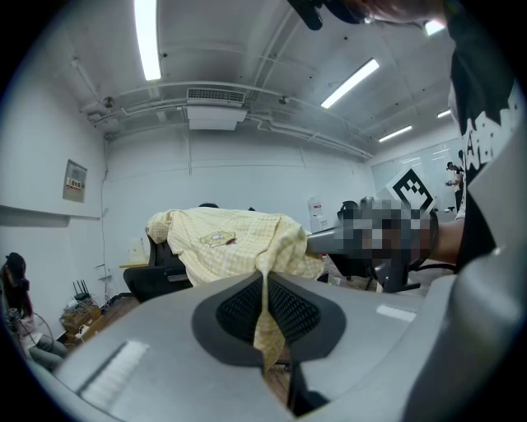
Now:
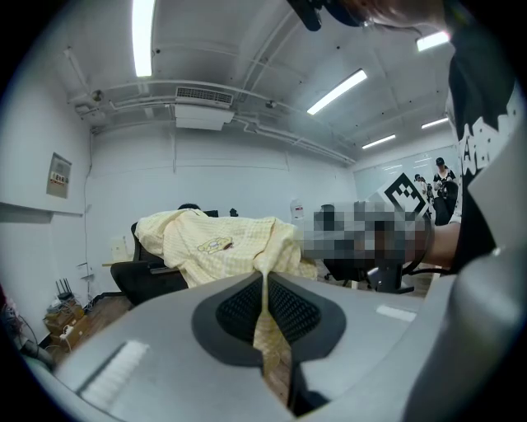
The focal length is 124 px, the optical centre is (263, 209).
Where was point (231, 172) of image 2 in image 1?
[247, 171]
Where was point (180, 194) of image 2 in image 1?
[198, 194]
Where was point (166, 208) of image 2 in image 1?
[184, 209]
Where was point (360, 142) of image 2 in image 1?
[376, 135]
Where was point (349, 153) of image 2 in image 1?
[366, 147]
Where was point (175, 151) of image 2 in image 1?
[190, 153]
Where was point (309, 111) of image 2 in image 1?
[322, 105]
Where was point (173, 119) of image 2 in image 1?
[186, 121]
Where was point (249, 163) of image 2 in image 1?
[265, 162]
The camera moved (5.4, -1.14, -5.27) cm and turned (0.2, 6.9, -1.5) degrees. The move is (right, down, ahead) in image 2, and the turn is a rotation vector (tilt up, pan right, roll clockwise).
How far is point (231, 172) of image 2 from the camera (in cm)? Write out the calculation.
In image 1: (247, 171)
Lens distortion: small
Without the rotation = (247, 171) rotated by (-0.2, -6.9, 1.5) degrees = (233, 170)
Disparity in x = 233 - 231 = 2 px, too small to triangulate
Depth by eye ≈ 244.1 cm
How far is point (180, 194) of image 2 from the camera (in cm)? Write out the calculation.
In image 1: (198, 194)
Lens distortion: too large to triangulate
Depth by eye ≈ 193.1 cm
